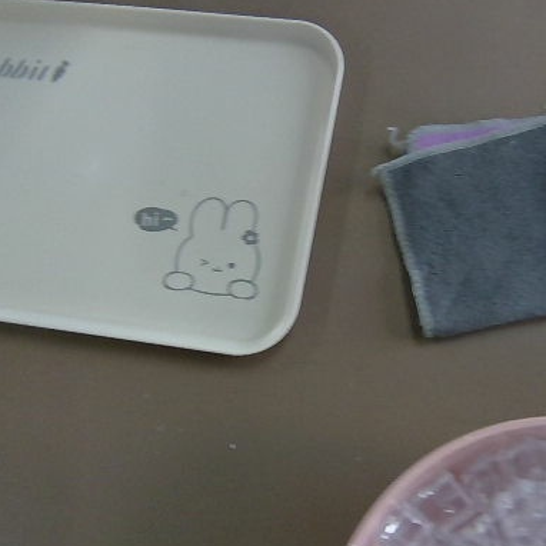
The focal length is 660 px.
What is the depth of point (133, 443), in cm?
40.6
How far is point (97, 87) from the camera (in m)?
0.454
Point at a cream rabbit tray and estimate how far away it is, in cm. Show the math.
Location: (103, 170)
Edge pixels: (78, 330), (124, 8)
Apparent size = √((124 - 78)² + (330 - 8)²) = 325 px
True size ≈ 22.8 cm
Depth = focal length × true size / apparent size = 660 × 22.8 / 325 = 46.3 cm
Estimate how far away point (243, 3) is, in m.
0.456
